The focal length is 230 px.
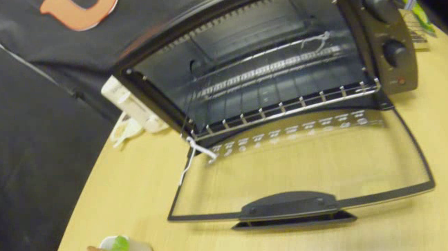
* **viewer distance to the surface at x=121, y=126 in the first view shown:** 0.61 meters
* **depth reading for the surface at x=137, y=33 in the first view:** 0.65 meters
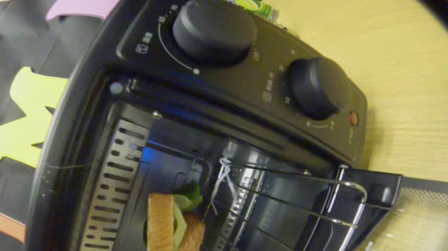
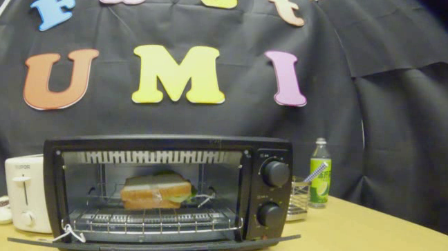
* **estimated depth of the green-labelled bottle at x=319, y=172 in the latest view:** 0.47 meters
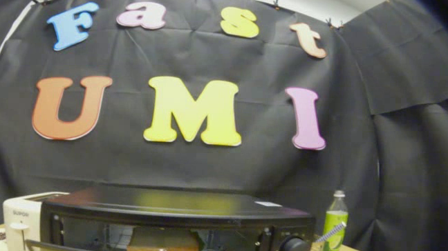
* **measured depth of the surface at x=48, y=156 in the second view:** 0.08 meters
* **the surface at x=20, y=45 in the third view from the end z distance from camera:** 0.51 meters
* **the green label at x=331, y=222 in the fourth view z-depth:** 0.47 meters
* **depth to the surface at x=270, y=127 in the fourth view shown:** 0.83 meters
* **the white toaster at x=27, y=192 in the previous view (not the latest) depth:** 0.26 meters
